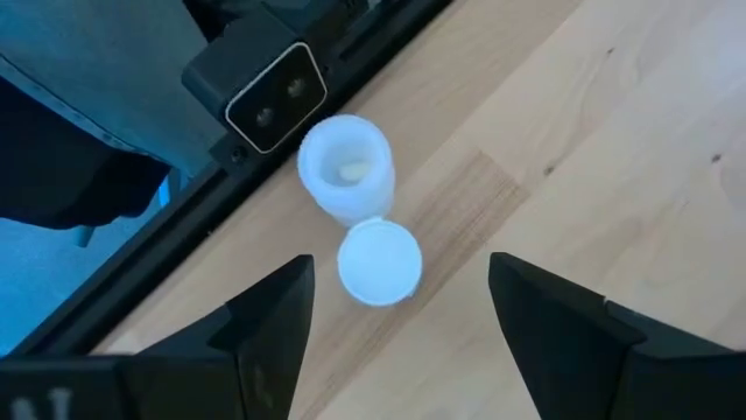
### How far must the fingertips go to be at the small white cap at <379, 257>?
1.3 centimetres

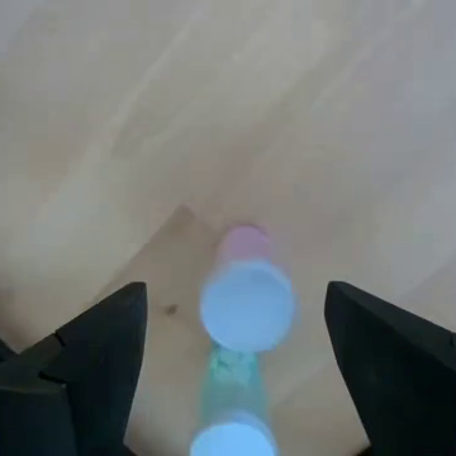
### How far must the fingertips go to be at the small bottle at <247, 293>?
0.5 centimetres

